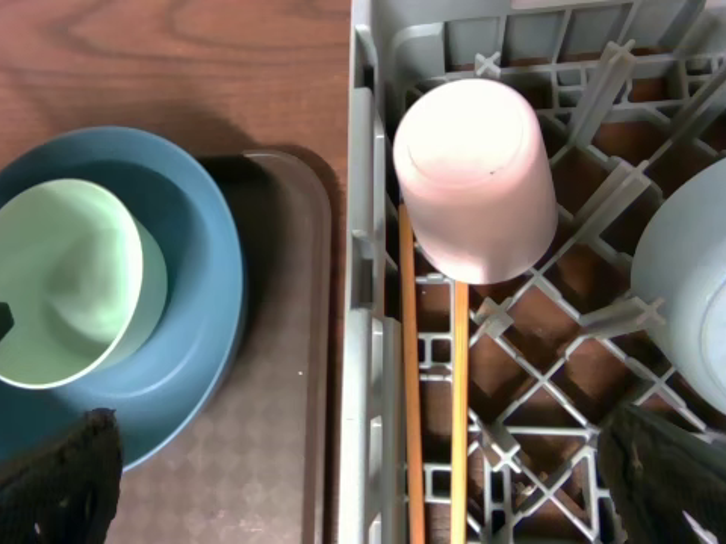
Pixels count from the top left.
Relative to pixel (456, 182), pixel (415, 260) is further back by 91 mm.
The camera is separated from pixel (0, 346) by 282 mm.
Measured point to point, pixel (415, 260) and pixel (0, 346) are 247 mm apart.
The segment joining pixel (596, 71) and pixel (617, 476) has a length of 184 mm.
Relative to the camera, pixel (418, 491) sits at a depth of 250 mm.
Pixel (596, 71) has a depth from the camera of 213 mm.
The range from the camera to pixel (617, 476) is 90 mm.
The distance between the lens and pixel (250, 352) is 298 mm.
